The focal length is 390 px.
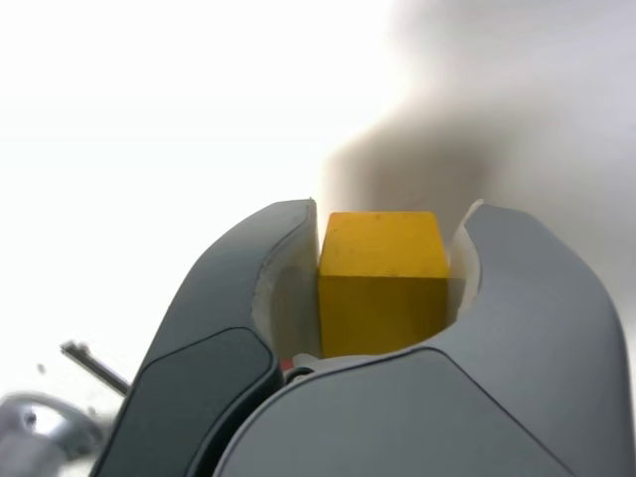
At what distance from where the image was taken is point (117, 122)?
0.201 metres

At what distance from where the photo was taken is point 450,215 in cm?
20.9

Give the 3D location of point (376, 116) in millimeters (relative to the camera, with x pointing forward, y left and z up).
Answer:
(184, -29, 58)

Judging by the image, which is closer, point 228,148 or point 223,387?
point 223,387

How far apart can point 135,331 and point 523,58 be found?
0.301 meters

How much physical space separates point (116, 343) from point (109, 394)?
8.0 centimetres

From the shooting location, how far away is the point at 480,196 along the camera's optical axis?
0.201 metres

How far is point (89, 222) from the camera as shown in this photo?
0.791 feet

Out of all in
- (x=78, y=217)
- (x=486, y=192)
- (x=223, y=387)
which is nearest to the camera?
(x=223, y=387)

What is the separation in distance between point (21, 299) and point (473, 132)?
1.086ft

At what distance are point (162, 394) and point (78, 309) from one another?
0.274 metres

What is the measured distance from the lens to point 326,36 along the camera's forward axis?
0.167m

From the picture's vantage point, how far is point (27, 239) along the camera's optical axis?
256 mm

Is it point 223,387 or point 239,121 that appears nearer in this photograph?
point 223,387

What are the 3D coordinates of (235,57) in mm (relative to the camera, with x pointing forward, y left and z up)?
(176, 36, 83)

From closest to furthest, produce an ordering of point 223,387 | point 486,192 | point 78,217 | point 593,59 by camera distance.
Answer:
point 223,387 < point 593,59 < point 486,192 < point 78,217

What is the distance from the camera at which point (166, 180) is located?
217 millimetres

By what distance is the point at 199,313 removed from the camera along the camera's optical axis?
79mm

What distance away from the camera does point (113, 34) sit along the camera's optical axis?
0.579ft

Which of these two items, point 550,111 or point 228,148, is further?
point 228,148

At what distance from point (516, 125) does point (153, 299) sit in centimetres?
24.8

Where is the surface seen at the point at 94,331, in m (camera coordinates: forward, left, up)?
(0.302, 0.173, -0.073)

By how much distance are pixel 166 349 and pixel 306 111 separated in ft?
0.467
